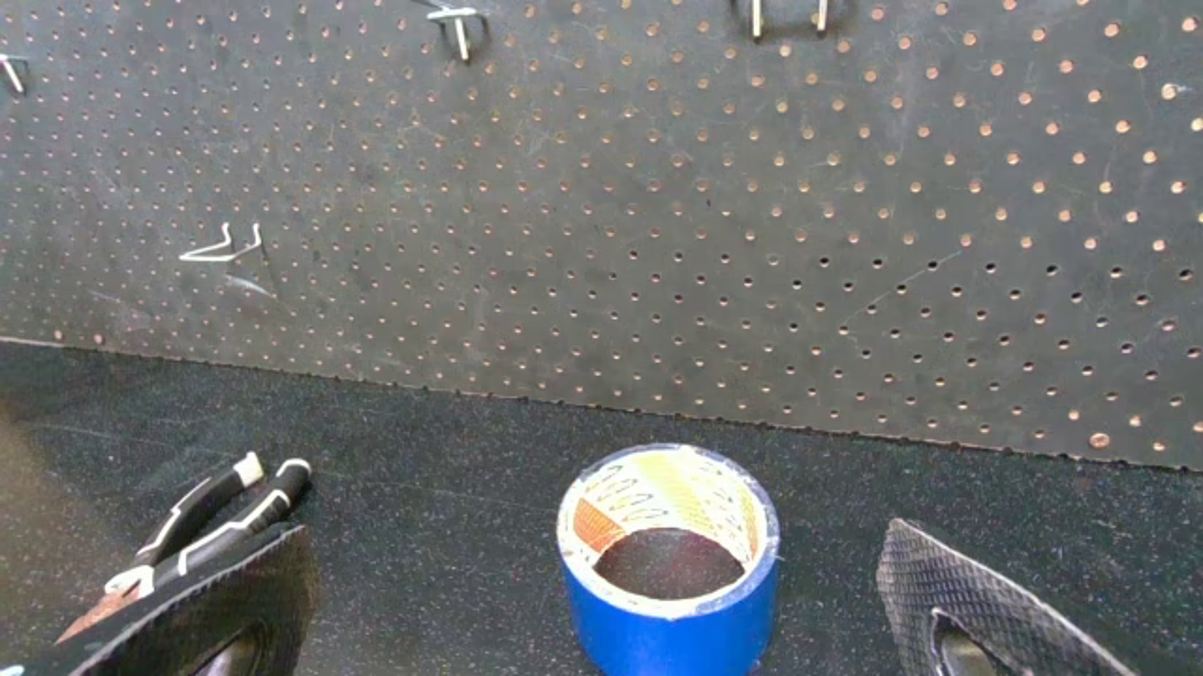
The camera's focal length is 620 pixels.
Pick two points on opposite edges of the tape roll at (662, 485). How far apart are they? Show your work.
Physical span ≈ 8.0 cm
Edge pixels: (562, 559), (775, 559)
Apparent span = 775 - 562 = 213 px
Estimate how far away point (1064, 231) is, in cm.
28.5
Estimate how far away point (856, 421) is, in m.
0.355
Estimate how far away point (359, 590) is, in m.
0.293
